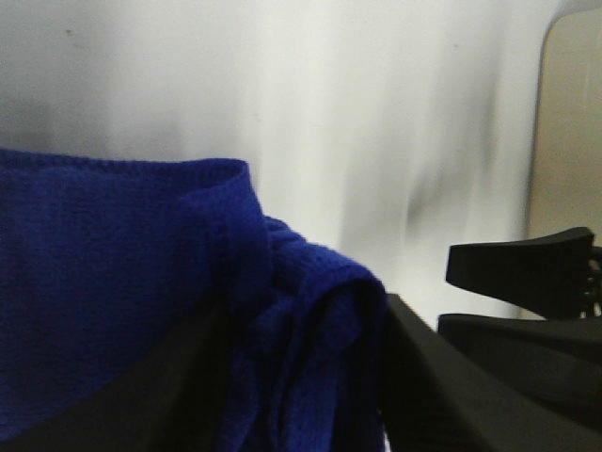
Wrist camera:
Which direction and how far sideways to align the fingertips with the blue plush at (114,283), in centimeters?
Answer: left 4.6
